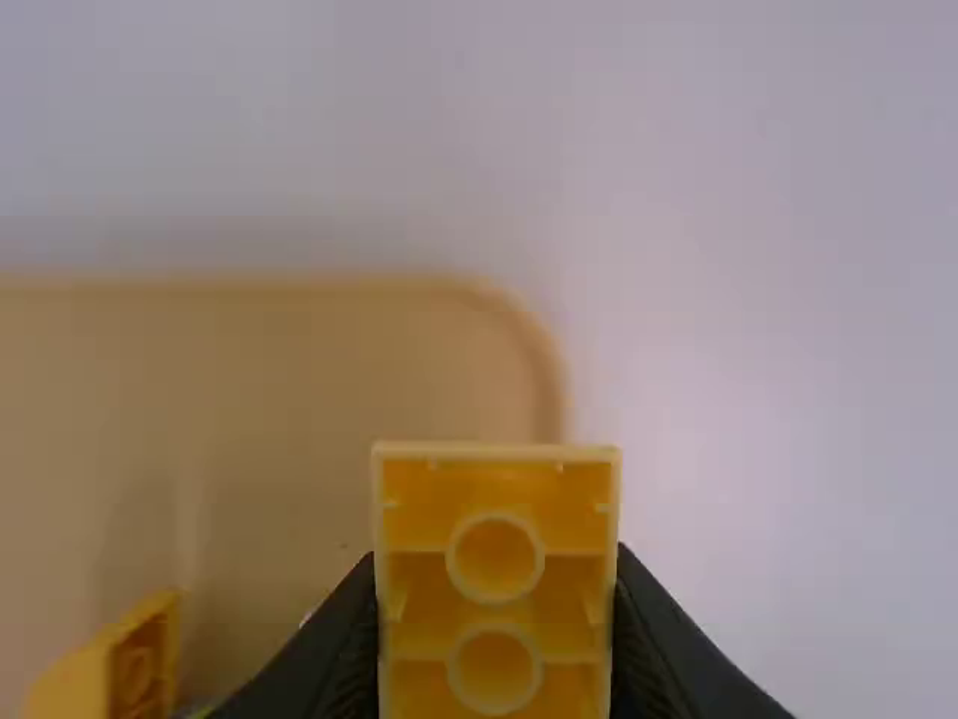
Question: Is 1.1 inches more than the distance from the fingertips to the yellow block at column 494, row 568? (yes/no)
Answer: yes

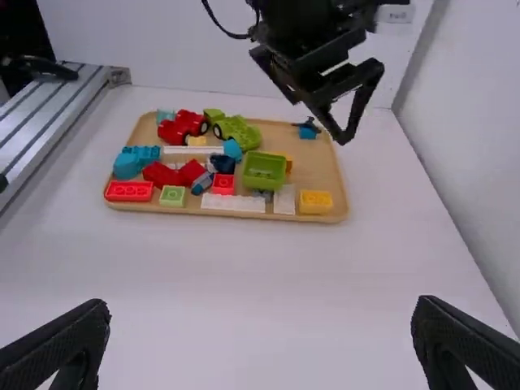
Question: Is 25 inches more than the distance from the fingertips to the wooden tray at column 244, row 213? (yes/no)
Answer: yes

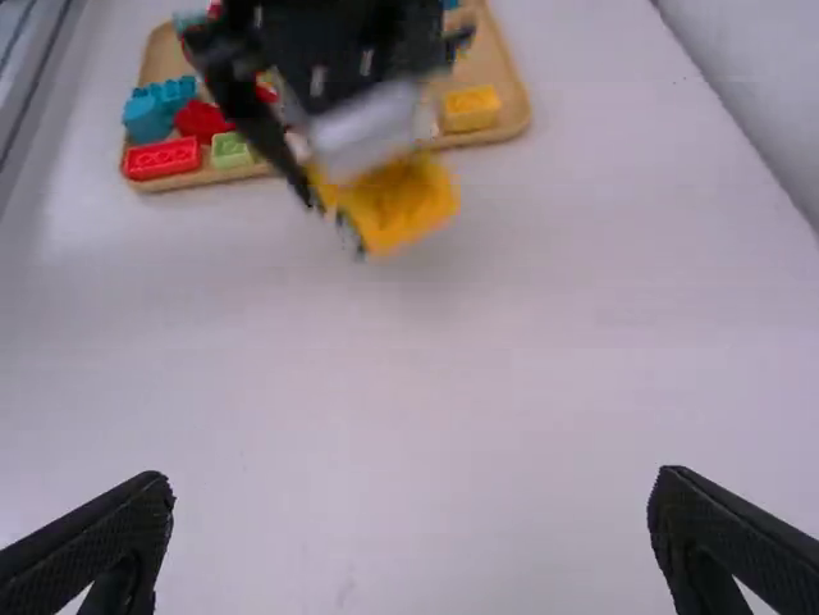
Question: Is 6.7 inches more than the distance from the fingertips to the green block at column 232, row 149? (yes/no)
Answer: no

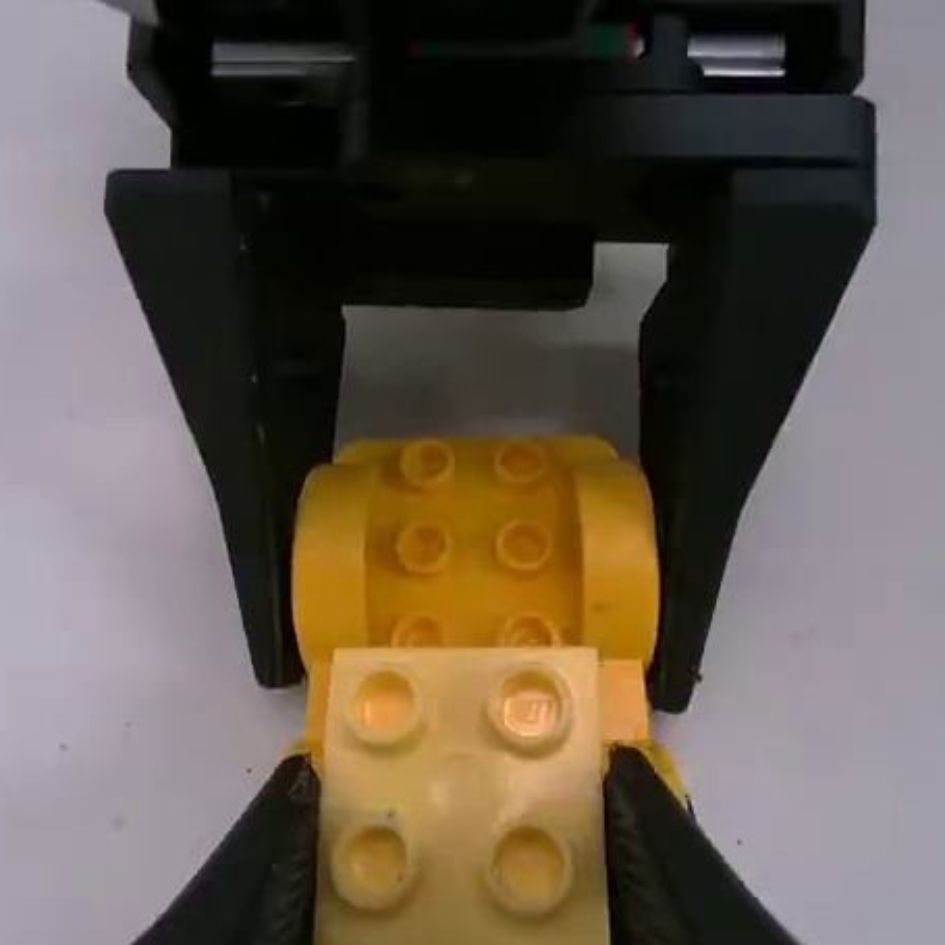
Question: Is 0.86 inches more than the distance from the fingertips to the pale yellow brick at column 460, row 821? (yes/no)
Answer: yes

